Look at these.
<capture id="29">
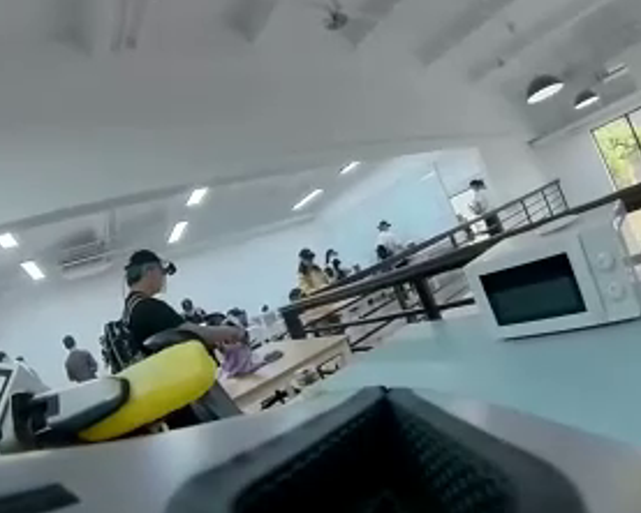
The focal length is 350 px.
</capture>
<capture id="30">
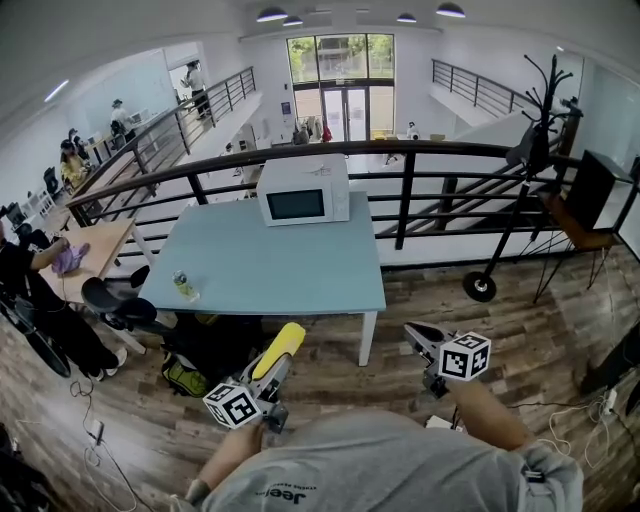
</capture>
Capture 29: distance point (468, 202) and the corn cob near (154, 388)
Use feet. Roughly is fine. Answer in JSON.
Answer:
{"value_ft": 20}
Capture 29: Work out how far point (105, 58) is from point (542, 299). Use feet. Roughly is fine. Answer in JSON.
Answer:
{"value_ft": 11}
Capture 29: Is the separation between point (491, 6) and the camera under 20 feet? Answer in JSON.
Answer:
{"value": true}
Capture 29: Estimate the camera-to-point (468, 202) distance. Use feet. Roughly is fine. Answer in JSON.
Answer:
{"value_ft": 19}
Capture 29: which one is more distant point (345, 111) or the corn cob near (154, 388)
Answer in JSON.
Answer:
{"value": "point (345, 111)"}
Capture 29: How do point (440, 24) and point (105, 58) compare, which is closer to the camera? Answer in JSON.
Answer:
{"value": "point (105, 58)"}
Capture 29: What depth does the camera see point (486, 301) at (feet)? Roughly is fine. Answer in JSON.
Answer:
{"value_ft": 3}
